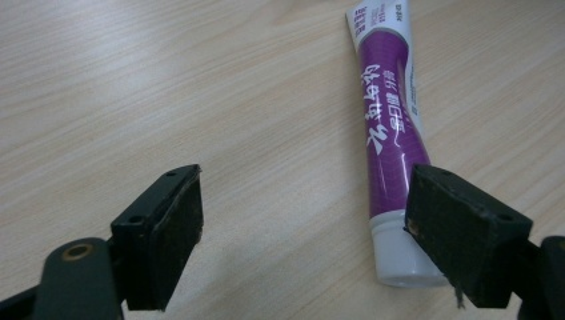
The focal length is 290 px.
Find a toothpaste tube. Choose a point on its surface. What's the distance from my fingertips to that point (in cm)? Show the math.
Where the fingertips would meet: at (307, 179), depth ≈ 11.4 cm
Toothpaste tube: at (379, 16), depth ≈ 17.7 cm
Forward = object depth − fingertip depth = 17.7 − 11.4 = 6.3 cm
Right of the fingertips ≈ 5.0 cm
Down from the fingertips ≈ -9.6 cm
Distance = √(forward² + right² + down²) = √(6.3² + 5.0² + (-9.6)²) = 12.5 cm
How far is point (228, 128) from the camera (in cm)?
15.9
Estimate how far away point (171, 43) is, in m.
0.20
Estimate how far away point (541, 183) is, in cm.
14.7
